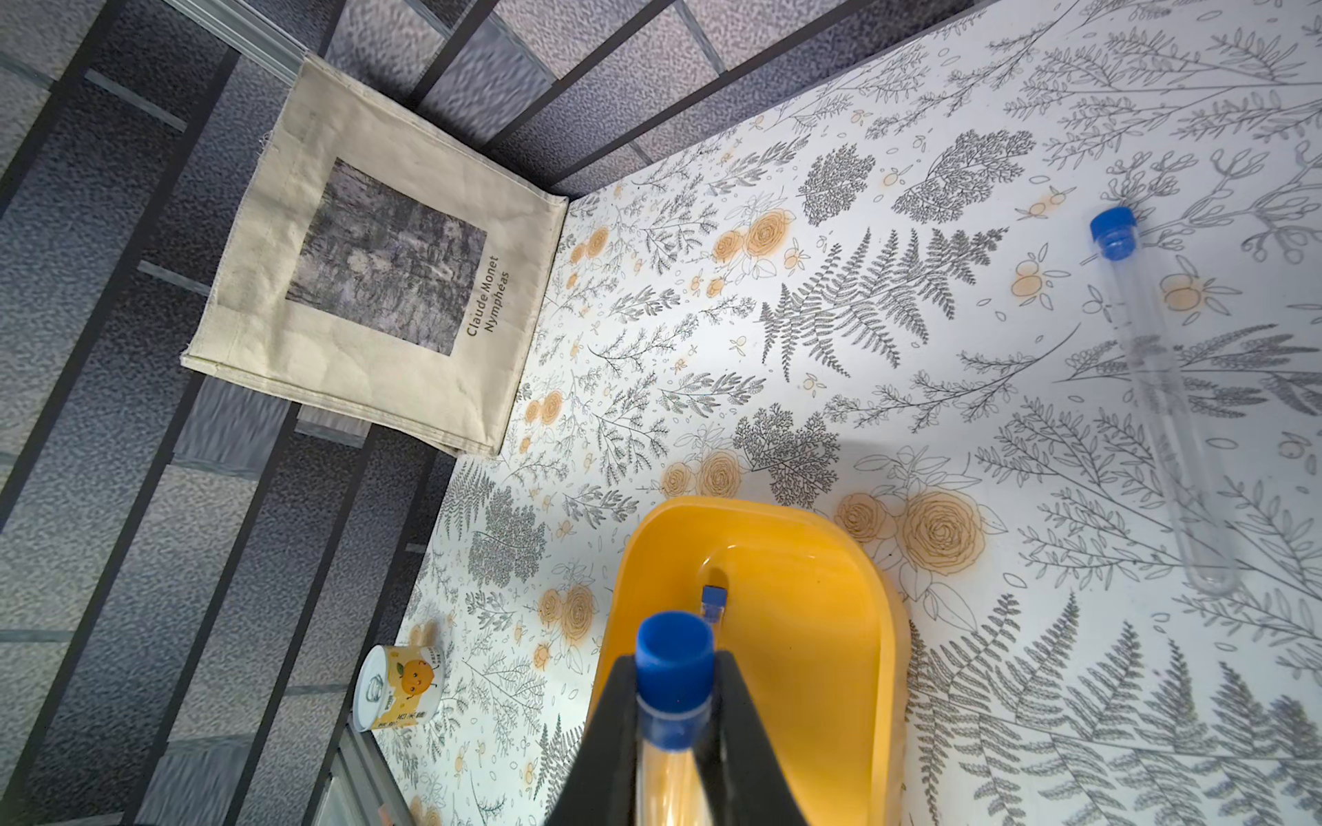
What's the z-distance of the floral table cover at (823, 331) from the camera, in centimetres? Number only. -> 32.0
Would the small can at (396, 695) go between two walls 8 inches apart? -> Yep.
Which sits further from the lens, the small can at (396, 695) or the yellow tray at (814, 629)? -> small can
